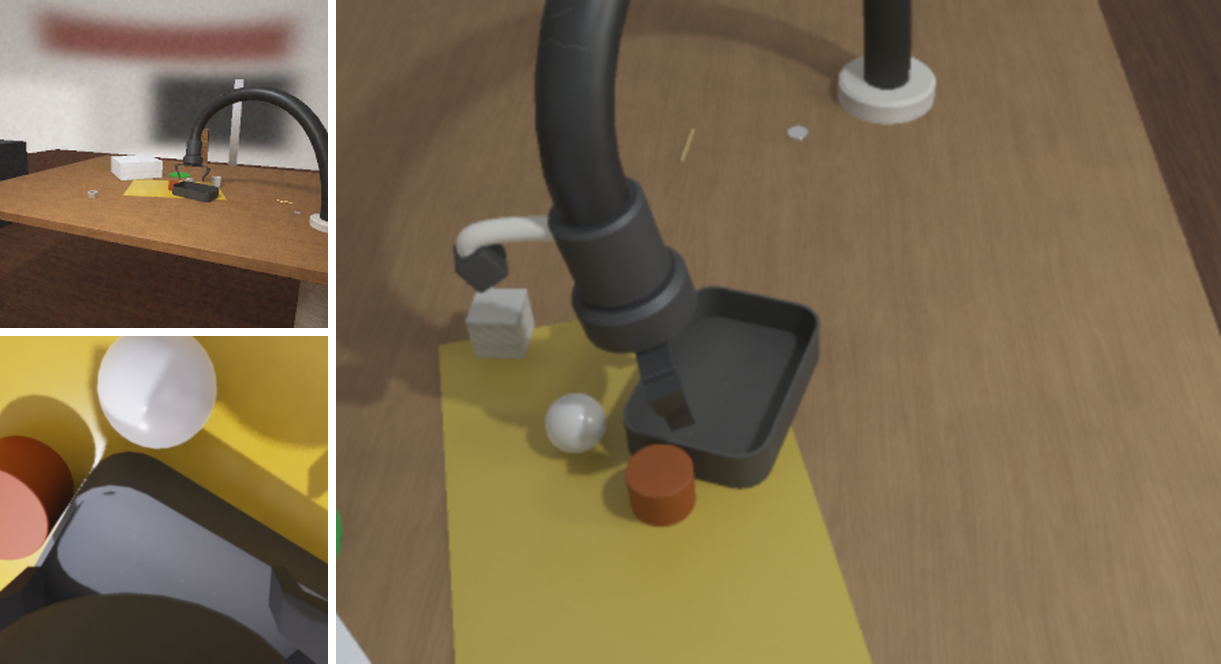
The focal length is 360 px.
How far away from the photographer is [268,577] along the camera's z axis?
18.0 centimetres

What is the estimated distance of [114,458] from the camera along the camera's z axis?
6.06 inches

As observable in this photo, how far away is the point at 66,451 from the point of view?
0.161 m

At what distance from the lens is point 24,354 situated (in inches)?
5.64

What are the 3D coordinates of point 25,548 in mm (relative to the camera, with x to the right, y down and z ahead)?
(-55, 19, 149)

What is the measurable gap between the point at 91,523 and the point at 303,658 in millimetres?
136

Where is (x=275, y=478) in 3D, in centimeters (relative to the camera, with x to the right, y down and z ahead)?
(4.9, -1.0, 15.7)

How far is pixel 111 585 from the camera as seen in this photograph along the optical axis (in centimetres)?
19.3

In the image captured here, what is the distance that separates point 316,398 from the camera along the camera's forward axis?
13.9 centimetres

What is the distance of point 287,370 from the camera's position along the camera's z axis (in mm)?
135

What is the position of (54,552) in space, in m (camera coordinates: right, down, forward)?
(-0.054, 0.026, 0.186)

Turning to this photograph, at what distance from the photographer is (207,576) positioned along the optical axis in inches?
7.23

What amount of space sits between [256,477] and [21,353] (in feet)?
0.351

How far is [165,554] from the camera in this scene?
0.179 meters

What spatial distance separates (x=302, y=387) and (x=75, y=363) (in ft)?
0.289
